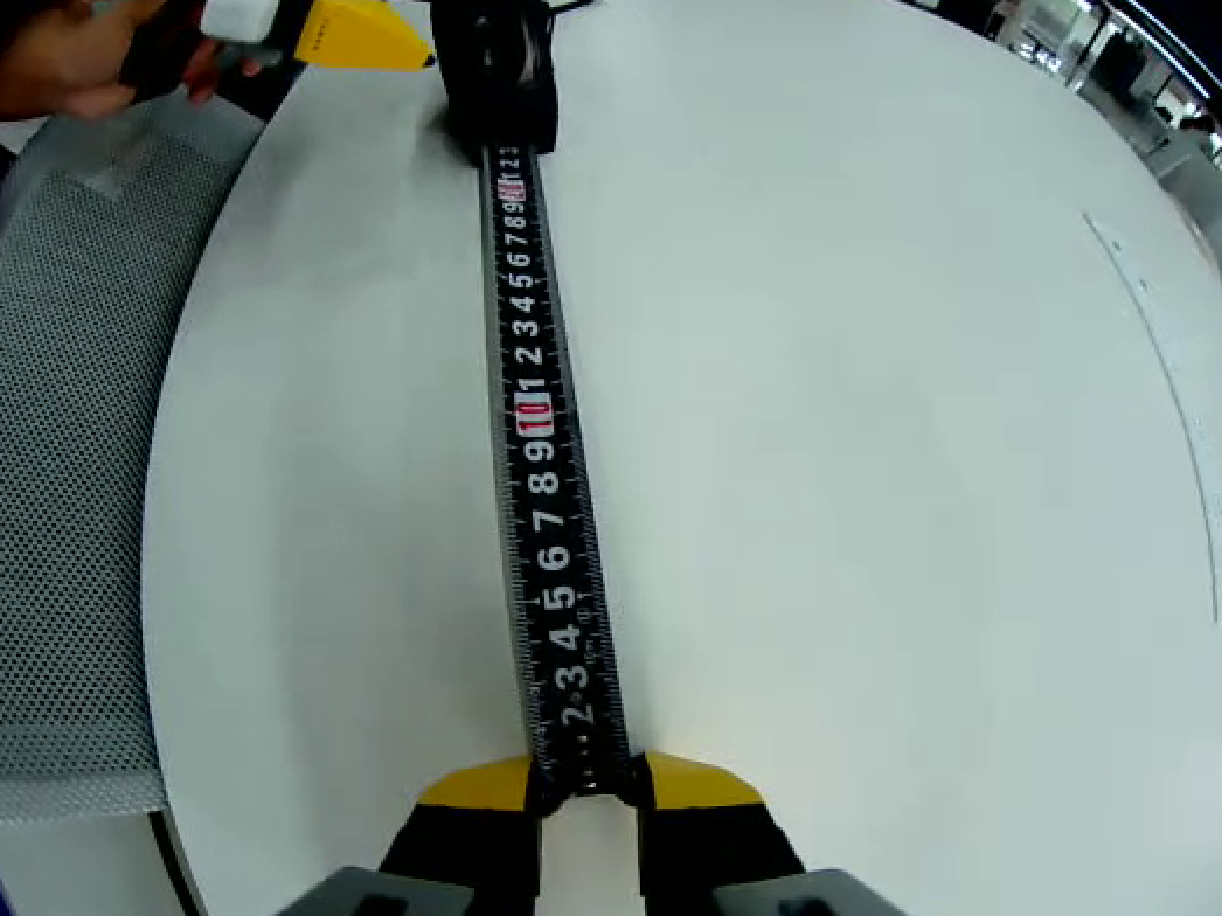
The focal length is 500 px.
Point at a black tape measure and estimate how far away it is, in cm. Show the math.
Location: (552, 564)
Edges: (498, 481), (584, 468)
Span in the image = √((584 − 498)² + (481 − 468)²) = 87 px
Real span ≈ 2.2 cm
Distance = focal length × real span / span in the image = 500 × 2.2 / 87 = 12.6 cm
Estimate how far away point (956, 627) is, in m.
0.13
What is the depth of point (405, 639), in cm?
13.8
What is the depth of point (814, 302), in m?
0.15
